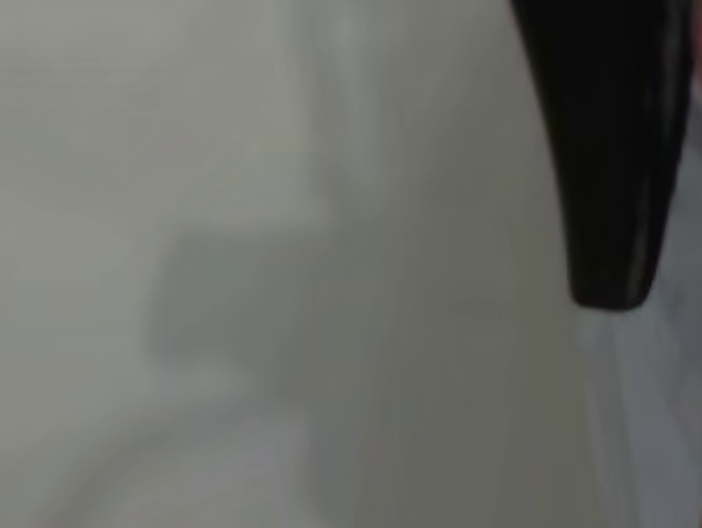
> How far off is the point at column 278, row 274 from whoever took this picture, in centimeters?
22.7 cm.
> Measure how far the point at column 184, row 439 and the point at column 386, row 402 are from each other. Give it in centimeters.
3.2 cm.
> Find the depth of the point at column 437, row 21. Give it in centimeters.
24.8 cm.
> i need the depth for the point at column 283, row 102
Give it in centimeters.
24.2 cm.
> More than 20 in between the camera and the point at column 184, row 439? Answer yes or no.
No.
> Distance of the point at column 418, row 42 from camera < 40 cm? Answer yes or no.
Yes.
